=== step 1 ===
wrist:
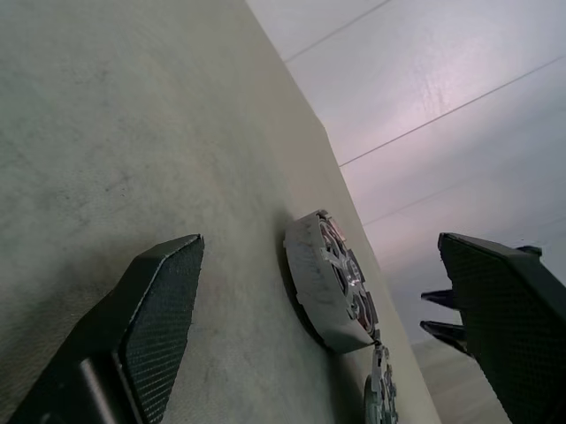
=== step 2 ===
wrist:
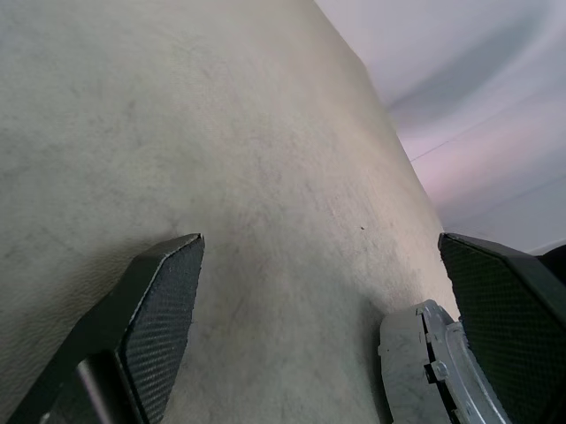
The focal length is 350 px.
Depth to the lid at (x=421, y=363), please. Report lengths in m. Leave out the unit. 0.153
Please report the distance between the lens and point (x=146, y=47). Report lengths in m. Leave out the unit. 0.152
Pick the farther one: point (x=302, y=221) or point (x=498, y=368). point (x=302, y=221)
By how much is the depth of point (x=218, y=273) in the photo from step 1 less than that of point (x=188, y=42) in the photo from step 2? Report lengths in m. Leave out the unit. 0.038
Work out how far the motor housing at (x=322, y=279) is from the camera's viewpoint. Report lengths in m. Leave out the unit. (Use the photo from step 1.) 0.197
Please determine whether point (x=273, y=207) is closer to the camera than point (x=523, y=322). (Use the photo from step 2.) nope
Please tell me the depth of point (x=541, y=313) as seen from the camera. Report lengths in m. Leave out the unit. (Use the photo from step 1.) 0.062
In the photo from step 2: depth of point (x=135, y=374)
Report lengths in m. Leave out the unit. 0.060
